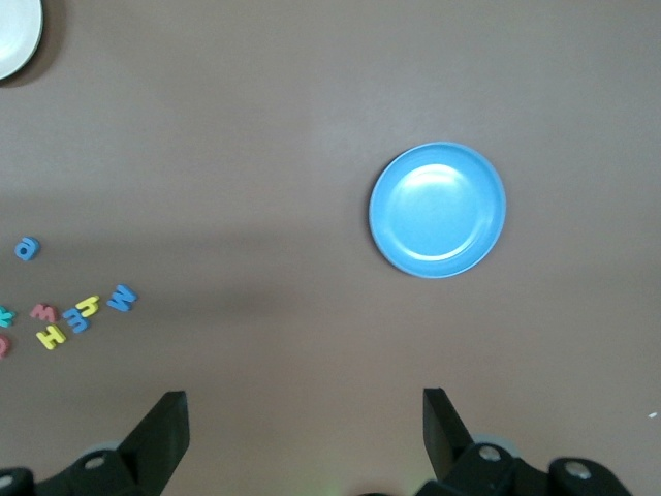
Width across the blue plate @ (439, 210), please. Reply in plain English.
The estimated width of the blue plate @ (439, 210) is 7.8 in.

